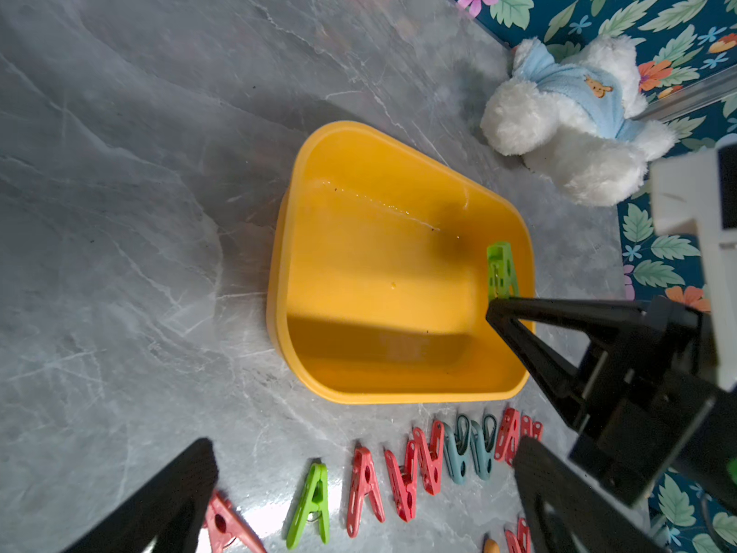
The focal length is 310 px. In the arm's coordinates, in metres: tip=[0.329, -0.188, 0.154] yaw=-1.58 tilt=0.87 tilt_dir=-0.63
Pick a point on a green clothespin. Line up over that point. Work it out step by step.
Green clothespin: at (313, 502)
Spot straight below the gripper: (253, 394)
Offset right in the image ≈ 0.045 m
Offset up in the image ≈ -0.073 m
Image right, in the arm's axes = (cos(yaw), sin(yaw)) = (cos(-1.58), sin(-1.58)) = (-0.009, -1.000)
Image up, in the arm's axes = (-sin(yaw), cos(yaw)) = (1.000, -0.009)
Move = offset right × image right + offset up × image up = 0.045 × (-0.009, -1.000) + (-0.073) × (1.000, -0.009) = (-0.073, -0.044) m
Target = tip + move = (0.329, -0.188) + (-0.073, -0.044) = (0.256, -0.232) m
Distance to move = √((-0.073)² + (-0.044)²) = 0.085 m
Lined up before moving (within 0.02 m)? 0.085 ≥ 0.02, so no
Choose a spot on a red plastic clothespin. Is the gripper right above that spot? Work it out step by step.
Red plastic clothespin: at (402, 479)
Spot straight below the gripper: (253, 394)
Offset right in the image ≈ 0.128 m
Offset up in the image ≈ -0.076 m
Image right, in the arm's axes = (cos(yaw), sin(yaw)) = (cos(-1.58), sin(-1.58)) = (-0.009, -1.000)
Image up, in the arm's axes = (-sin(yaw), cos(yaw)) = (1.000, -0.009)
Move = offset right × image right + offset up × image up = 0.128 × (-0.009, -1.000) + (-0.076) × (1.000, -0.009) = (-0.077, -0.127) m
Target = tip + move = (0.329, -0.188) + (-0.077, -0.127) = (0.252, -0.315) m
Distance to move = √((-0.077)² + (-0.127)²) = 0.149 m
Lined up (within 0.02 m)? 0.149 ≥ 0.02, so no
